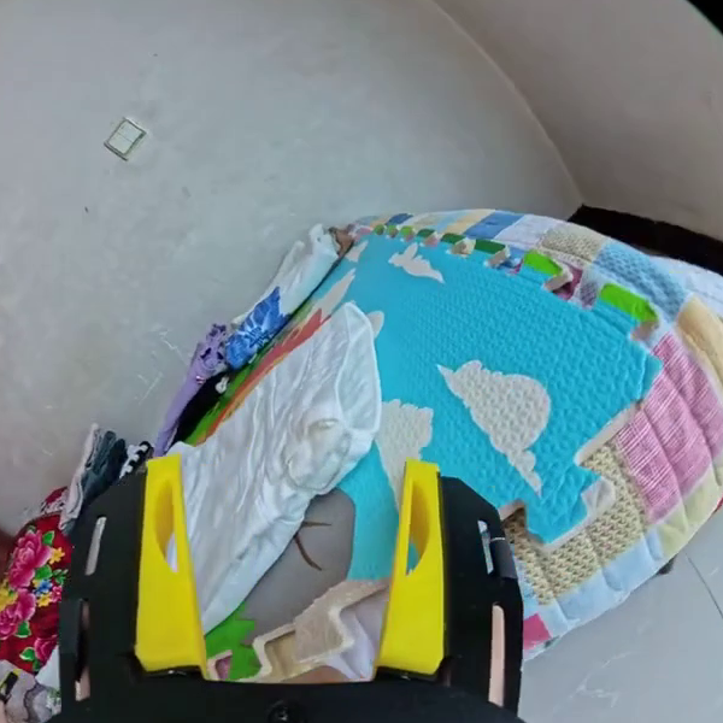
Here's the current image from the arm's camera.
depth excess of the surface at (451, 203) over the surface at (564, 513) (centimeters)	128
the surface at (293, 635)-the surface at (237, 271) closer to camera	surface at (293, 635)
Euclidean distance the surface at (451, 203) to the surface at (293, 635) (centimeters)	161
less depth (the surface at (366, 223) vs the surface at (371, 716))	surface at (371, 716)
the surface at (125, 230) observed depth (centimeters)	113
